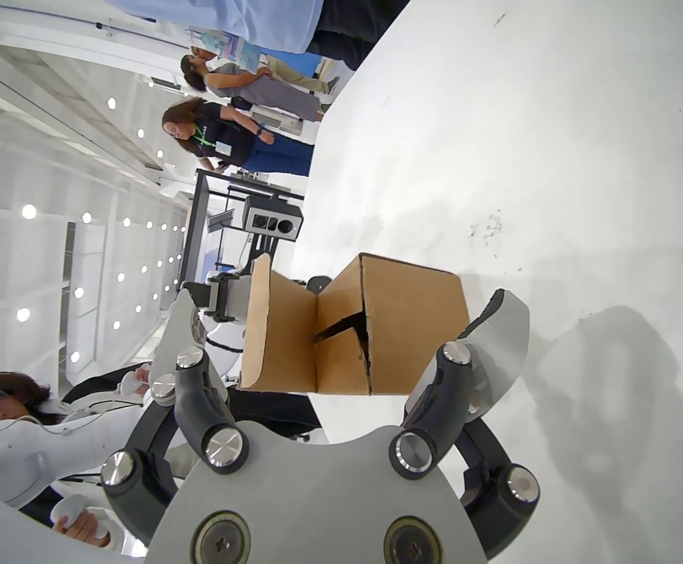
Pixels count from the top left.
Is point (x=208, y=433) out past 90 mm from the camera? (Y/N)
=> N
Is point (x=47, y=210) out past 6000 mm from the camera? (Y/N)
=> N
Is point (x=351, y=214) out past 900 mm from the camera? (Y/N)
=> N
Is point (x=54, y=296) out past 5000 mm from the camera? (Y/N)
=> N
